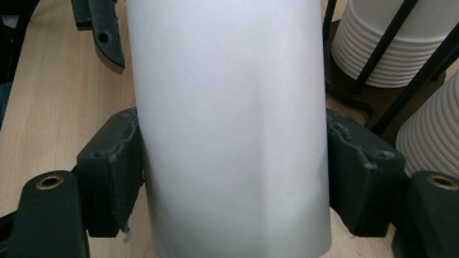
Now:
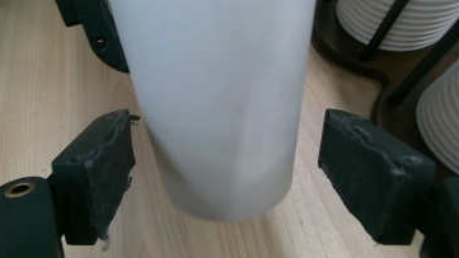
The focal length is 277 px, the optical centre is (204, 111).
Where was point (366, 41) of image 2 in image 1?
[355, 77]
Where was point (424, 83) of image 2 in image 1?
[403, 116]
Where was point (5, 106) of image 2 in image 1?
[31, 113]
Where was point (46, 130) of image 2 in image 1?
[67, 137]
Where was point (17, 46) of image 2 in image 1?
[45, 60]
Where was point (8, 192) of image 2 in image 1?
on the gripper
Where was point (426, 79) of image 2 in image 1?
[406, 113]
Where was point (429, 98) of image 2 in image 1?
[405, 129]
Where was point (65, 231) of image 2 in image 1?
on the gripper
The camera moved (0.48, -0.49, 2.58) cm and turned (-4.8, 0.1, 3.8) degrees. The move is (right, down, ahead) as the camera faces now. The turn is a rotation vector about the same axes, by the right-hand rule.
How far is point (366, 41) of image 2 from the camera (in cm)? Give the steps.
Same point in image 1: (355, 77)
Lens distortion: small
With the camera's turn undone = (355, 77) rotated by (4.8, -0.1, -3.8) degrees = (353, 43)
Shift in x = 353 - 366 = -13 px
Pixels from centre = 353 - 204 = 149 px
Depth = (focal length · move right - pixels from centre · move ahead) / shift = (277 · 0.48 - 149 · 2.58) / (-13) = (132.96 - 384.42) / (-13) = -251.46 / (-13) = 19.3 cm
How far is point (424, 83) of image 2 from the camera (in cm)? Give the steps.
Same point in image 1: (403, 116)
Lens distortion: small
With the camera's turn undone = (403, 116) rotated by (4.8, -0.1, -3.8) degrees = (402, 80)
Shift in x = 402 - 424 = -22 px
Pixels from centre = 402 - 204 = 198 px
Depth = (focal length · move right - pixels from centre · move ahead) / shift = (277 · 0.48 - 198 · 2.58) / (-22) = (132.96 - 510.84) / (-22) = -377.88 / (-22) = 17.2 cm
